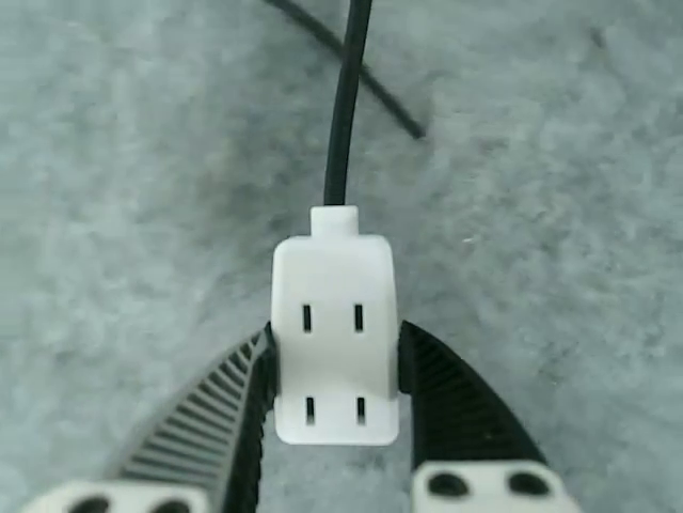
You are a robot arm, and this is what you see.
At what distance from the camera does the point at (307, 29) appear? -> 163 millimetres
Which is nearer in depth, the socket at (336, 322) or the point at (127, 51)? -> The socket at (336, 322)
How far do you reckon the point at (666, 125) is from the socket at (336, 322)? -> 119 millimetres
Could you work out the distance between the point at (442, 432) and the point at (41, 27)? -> 200 millimetres
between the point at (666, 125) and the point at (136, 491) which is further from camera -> The point at (666, 125)
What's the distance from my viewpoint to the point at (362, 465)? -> 176 millimetres
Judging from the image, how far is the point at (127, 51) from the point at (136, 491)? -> 157 millimetres
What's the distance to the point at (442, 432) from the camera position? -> 85 millimetres
